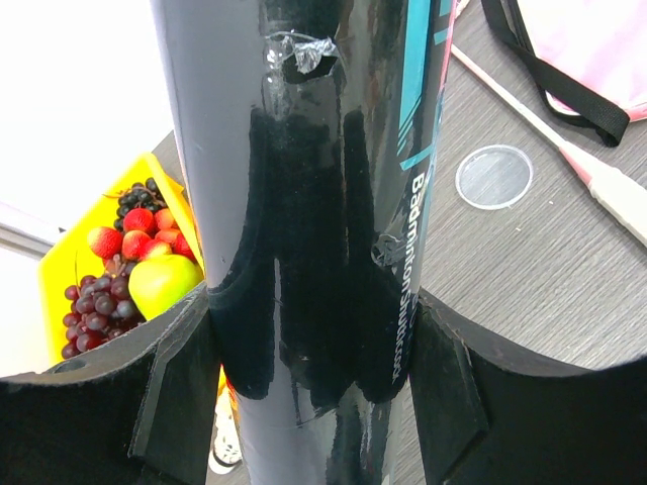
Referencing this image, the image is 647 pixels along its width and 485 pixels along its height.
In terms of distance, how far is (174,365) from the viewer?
3.53 inches

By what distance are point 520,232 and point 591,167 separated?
72mm

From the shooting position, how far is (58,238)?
0.715 m

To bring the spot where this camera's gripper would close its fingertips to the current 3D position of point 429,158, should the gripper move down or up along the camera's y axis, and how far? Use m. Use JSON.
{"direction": "up", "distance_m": 0.038}

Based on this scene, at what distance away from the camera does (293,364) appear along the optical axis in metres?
0.103

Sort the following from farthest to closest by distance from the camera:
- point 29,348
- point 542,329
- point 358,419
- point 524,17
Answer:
1. point 29,348
2. point 524,17
3. point 542,329
4. point 358,419

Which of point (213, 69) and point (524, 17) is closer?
point (213, 69)

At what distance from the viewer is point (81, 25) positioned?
0.537m

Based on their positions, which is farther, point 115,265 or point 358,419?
point 115,265

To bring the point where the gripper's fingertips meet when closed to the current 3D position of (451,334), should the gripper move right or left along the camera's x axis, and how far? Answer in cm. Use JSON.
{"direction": "right", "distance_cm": 3.3}

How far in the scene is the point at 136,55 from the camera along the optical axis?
0.592 metres

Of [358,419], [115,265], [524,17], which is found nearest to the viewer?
[358,419]

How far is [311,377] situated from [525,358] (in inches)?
2.05

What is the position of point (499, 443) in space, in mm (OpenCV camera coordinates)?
(30, 34, 67)

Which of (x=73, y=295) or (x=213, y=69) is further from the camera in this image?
(x=73, y=295)

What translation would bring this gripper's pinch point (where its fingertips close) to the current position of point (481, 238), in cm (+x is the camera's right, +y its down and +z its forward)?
(14.2, -2.3, 20.0)

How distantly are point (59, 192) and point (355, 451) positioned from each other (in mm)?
724

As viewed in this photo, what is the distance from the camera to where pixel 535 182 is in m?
0.344

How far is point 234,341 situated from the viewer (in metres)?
0.109

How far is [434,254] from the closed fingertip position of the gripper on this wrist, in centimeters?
24.0

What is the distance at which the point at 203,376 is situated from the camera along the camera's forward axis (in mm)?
112

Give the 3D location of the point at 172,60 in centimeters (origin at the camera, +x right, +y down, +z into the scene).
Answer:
(-2.9, -3.6, 7.6)

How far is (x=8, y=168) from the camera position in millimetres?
603

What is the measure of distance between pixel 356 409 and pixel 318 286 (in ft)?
0.155

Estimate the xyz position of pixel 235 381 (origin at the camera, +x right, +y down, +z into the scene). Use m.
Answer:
(-0.027, 0.041, 0.120)

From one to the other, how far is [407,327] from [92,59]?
25.56 inches

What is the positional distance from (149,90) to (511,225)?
578 millimetres
